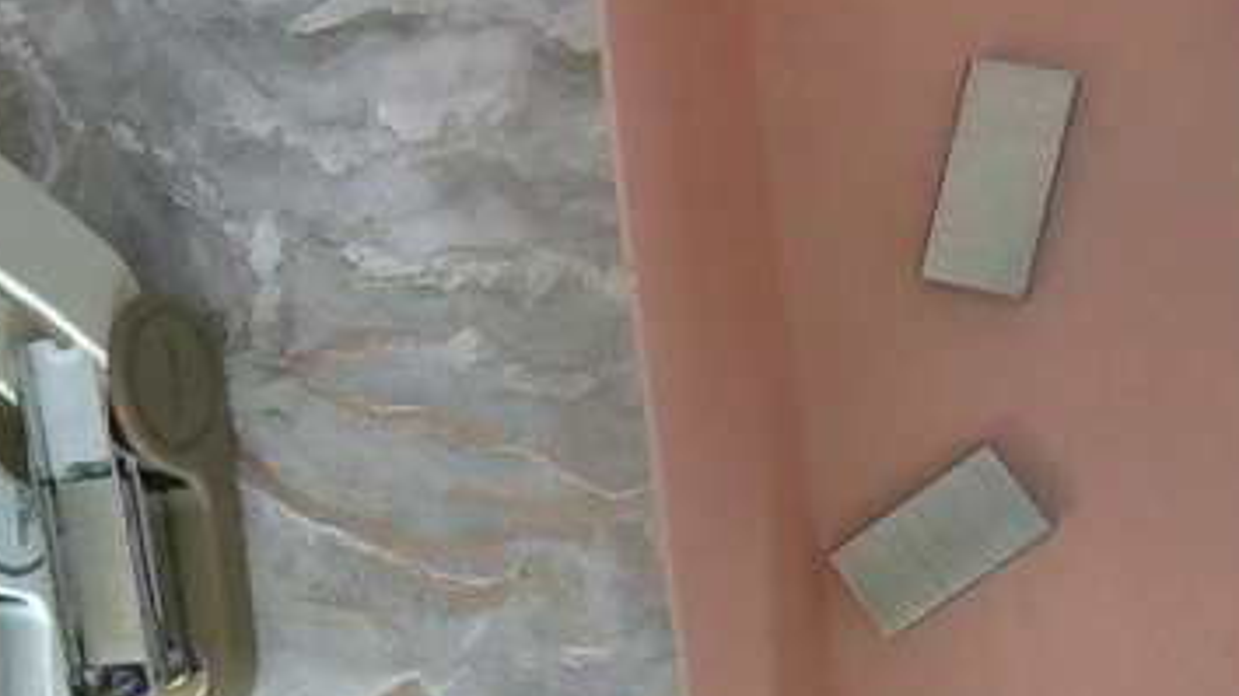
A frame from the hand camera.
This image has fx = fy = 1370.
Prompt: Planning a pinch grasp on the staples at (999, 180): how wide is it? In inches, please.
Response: about 0.5 in

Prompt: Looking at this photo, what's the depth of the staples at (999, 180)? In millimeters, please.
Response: about 158 mm

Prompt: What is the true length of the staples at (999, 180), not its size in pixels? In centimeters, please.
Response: about 2.7 cm

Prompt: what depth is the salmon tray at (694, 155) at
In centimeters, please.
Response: about 15.1 cm

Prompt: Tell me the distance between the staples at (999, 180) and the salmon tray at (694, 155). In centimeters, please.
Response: about 3.8 cm

